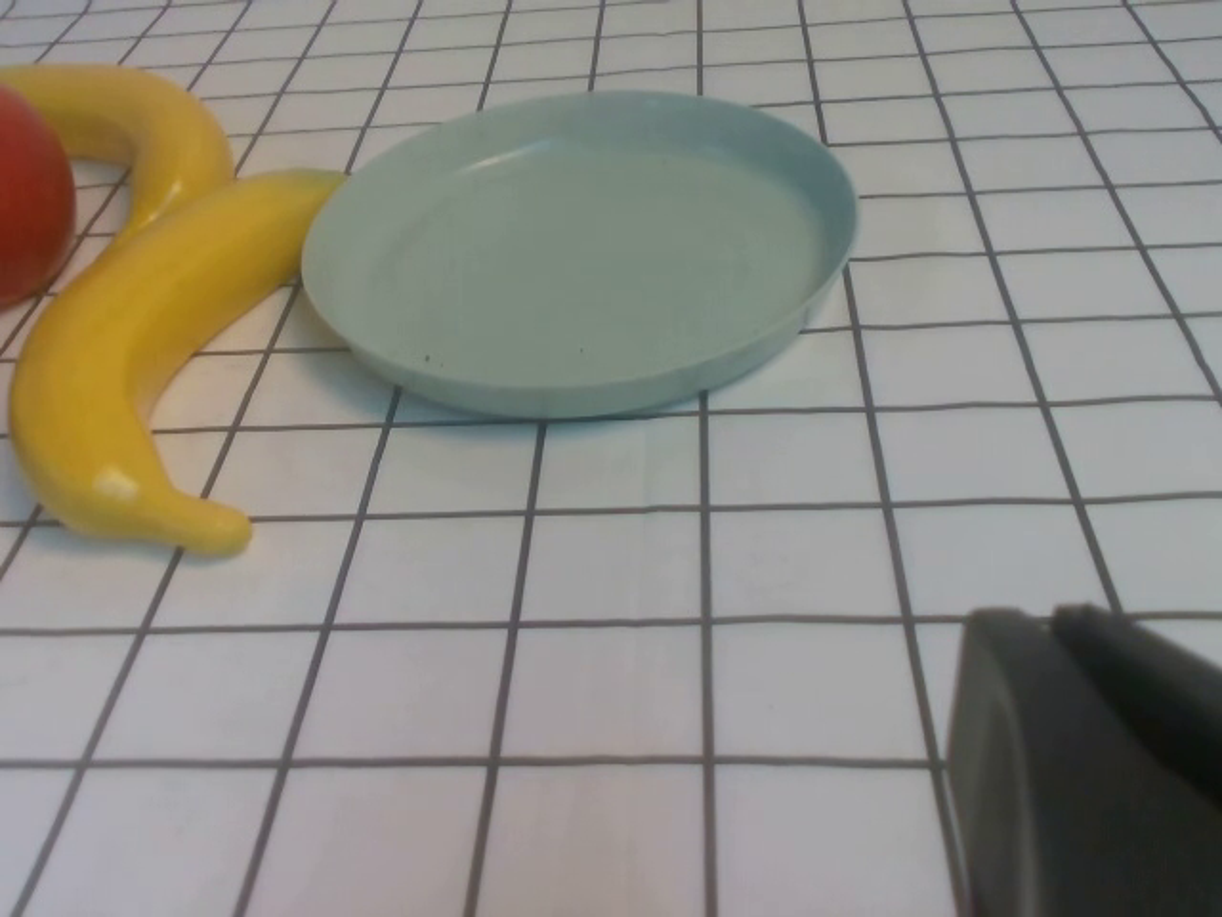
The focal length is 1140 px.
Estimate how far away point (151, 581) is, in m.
0.308
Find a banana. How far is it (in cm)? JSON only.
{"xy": [111, 339], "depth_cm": 33.3}
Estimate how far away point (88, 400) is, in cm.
31.5
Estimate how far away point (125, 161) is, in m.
0.470
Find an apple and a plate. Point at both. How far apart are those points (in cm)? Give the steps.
Apple: pixel (35, 172), depth ≈ 39.5 cm
Plate: pixel (596, 253), depth ≈ 40.5 cm
Difference across the image ≈ 19.3 cm
Depth difference = 40.5 - 39.5 = 1.0 cm
Straight-line distance = √(difference across the image² + depth difference²) = √(19.3² + 1.0²) = 19.3 cm
